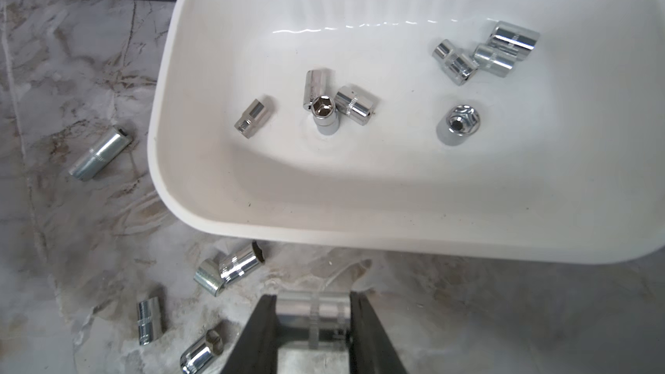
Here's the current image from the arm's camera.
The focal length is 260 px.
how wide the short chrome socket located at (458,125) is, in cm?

1.8

